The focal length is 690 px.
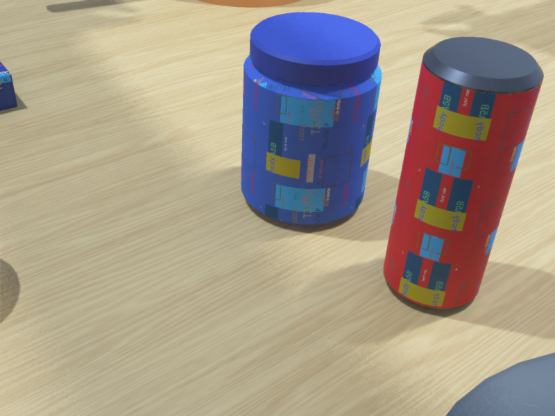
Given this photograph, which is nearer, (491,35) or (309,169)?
(309,169)

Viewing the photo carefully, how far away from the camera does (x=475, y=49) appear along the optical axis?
309 mm

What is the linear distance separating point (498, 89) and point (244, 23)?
433mm

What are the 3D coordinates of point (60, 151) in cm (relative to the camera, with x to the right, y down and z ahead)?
(-14.9, -3.9, 47.2)

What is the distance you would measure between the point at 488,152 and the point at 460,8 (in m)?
0.495

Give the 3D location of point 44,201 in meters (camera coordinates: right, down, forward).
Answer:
(-0.145, -0.004, 0.424)

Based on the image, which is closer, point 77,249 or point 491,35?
point 77,249

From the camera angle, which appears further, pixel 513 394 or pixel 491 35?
pixel 491 35

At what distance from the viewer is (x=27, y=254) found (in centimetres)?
38.3

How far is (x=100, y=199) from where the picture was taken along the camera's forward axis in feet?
1.408

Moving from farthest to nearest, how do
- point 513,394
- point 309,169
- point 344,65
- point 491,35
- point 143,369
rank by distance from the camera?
point 491,35 > point 309,169 > point 344,65 > point 143,369 > point 513,394

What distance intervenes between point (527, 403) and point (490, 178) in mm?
100

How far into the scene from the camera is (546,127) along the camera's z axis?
1.759 ft

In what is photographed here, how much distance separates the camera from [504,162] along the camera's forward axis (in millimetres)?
309

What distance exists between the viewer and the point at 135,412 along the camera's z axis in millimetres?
302

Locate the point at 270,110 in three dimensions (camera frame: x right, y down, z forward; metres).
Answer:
(-0.004, -0.053, 0.373)

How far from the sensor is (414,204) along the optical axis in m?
0.333

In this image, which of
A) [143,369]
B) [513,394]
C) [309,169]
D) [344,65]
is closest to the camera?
[513,394]

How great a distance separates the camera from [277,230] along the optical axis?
41.3 cm

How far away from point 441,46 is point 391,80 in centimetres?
28.4

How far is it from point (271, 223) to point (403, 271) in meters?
0.096

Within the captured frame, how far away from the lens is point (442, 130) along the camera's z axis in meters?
0.303

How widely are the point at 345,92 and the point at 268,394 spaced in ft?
0.527
